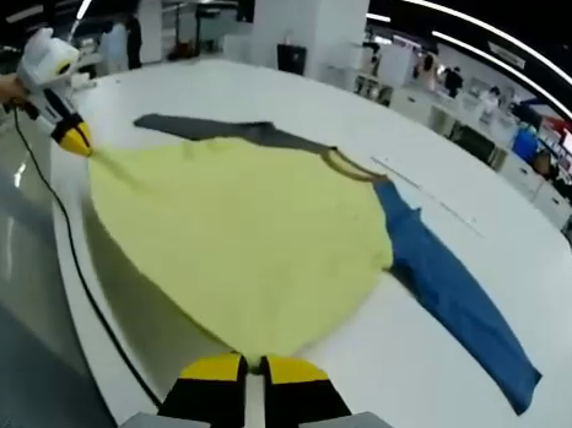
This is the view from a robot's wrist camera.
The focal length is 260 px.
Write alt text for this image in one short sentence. Two robotic grippers hold a long-sleeved shirt with a yellow body by its hem over a white table.
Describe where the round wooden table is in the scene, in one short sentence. The table under the garment is white rather than wooden, and it fills most of the scene.
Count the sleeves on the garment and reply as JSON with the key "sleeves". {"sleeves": 2}
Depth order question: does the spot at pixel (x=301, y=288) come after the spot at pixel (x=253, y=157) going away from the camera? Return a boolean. False
